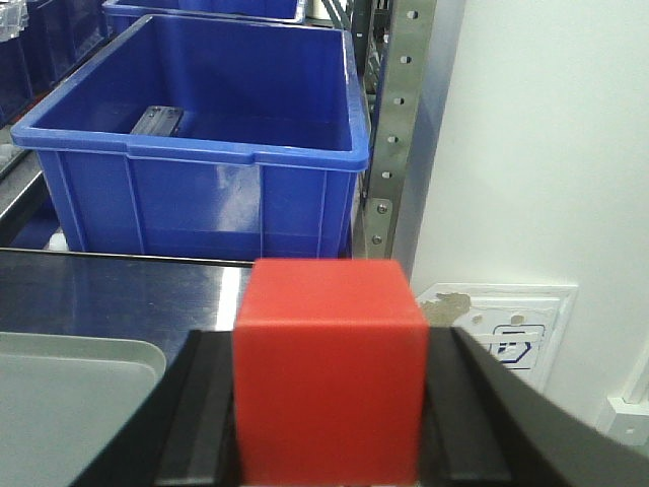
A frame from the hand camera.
How far away from the viewer does the spot at (602, 323) sit (m)? Format: JSON Answer: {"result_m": 0.904}
depth from camera for the spot at (41, 23)
Give it in m. Format: JSON Answer: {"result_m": 0.933}
Find the distance between the spot at (118, 160) and the camera. Give it in m. Format: JSON Answer: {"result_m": 0.504}
Give an estimate of the distance between the spot at (602, 323) and the spot at (41, 23). Give it in m. Format: JSON Answer: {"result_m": 1.157}
Work out how far the spot at (291, 411) is from the camera's viewpoint. Give it in m. Format: JSON Answer: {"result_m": 0.084}
